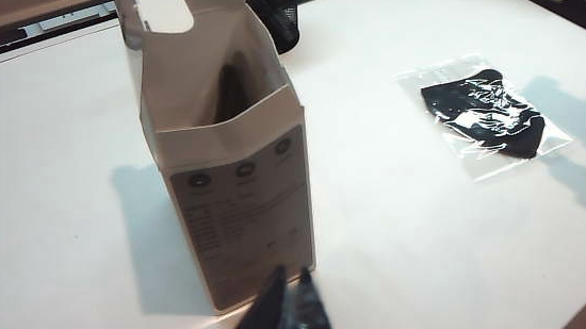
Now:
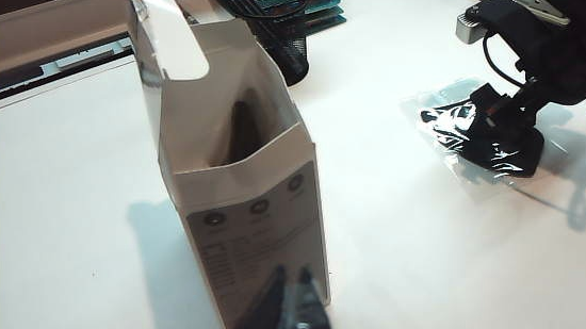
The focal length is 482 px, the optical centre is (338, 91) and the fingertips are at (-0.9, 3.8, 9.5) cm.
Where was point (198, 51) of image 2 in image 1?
[183, 4]
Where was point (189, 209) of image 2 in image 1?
[172, 169]
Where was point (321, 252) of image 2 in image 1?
[307, 218]
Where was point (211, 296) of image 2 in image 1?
[195, 259]
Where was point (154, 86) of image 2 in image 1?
[138, 49]
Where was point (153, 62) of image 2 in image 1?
[135, 13]
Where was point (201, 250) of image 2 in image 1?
[185, 212]
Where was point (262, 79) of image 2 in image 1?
[252, 43]
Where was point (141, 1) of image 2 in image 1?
out of view
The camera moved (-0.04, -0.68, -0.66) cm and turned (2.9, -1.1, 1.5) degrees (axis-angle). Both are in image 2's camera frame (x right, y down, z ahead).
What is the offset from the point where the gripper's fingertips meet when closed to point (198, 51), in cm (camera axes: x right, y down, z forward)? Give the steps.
In image 1: (183, 4)
Lens distortion: small
With the camera's turn undone = (183, 4) rotated by (-2.9, 1.1, -1.5) degrees = (192, 33)
Shift in y = 33 − 51 = -18 px
Pixels from centre = 33 − 91 = -58 px
Depth = (focal length × move down − pixels from centre × move ahead) ÷ shift = (482 × (-0.68) − (-58) × (-0.66)) ÷ (-18) = (-327.76 − 38.28) ÷ (-18) = -366.04 ÷ (-18) = 20.3 cm
Right of the camera = (x − centre x) × depth ÷ focal length = (198 − 338) × 20.3 ÷ 482 = -5.9 cm
Down from the camera = (y − centre y) × depth ÷ focal length = (51 − 91) × 20.3 ÷ 482 = -1.7 cm
Offset = (right, down, depth) − fingertips = (-5.9, -1.7, 20.3) − (-0.9, 3.8, 9.5) = (-5.0, -5.5, 10.8) cm
Between the fingers? no
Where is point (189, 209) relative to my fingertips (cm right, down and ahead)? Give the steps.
In image 1: (172, 169)
Lens distortion: small
With the camera's turn undone = (172, 169) rotated by (-2.9, 1.1, -1.5) degrees = (183, 198)
Shift in y = 198 − 209 = -11 px
Pixels from centre = 198 − 91 = 107 px
Depth = (focal length × move down − pixels from centre × move ahead) ÷ shift = (482 × (-0.68) − 107 × (-0.66)) ÷ (-11) = (-327.76 − (-70.62)) ÷ (-11) = -257.14 ÷ (-11) = 23.4 cm
Right of the camera = (x − centre x) × depth ÷ focal length = (189 − 338) × 23.4 ÷ 482 = -7.2 cm
Down from the camera = (y − centre y) × depth ÷ focal length = (209 − 91) × 23.4 ÷ 482 = 5.7 cm
Offset = (right, down, depth) − fingertips = (-7.2, 5.7, 23.4) − (-0.9, 3.8, 9.5) = (-6.3, 1.9, 13.9) cm
Between the fingers? no
